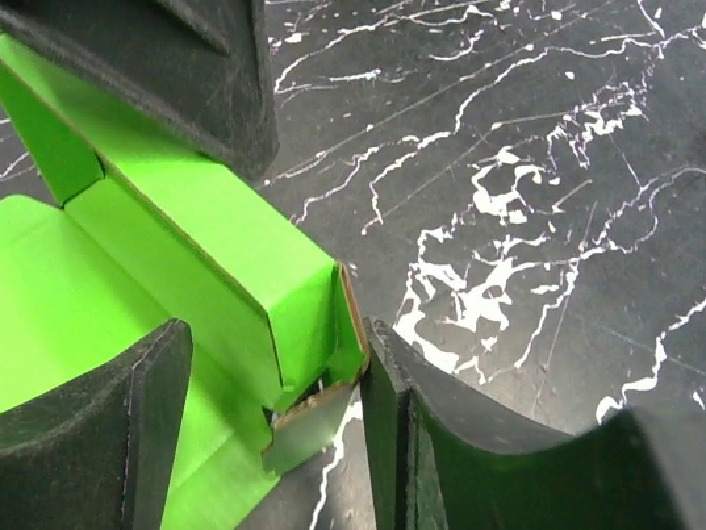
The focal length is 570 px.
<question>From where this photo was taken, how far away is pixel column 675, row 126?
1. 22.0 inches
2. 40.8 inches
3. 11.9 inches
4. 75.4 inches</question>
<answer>3</answer>
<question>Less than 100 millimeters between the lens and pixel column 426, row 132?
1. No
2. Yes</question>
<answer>1</answer>
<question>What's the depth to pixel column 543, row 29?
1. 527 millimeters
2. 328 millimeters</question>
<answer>2</answer>
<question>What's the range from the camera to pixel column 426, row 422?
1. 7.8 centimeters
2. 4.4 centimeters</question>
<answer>1</answer>
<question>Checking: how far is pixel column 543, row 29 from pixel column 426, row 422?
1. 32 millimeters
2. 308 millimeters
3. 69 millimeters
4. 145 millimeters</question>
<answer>2</answer>
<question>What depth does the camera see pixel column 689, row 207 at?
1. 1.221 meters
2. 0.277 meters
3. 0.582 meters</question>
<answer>2</answer>
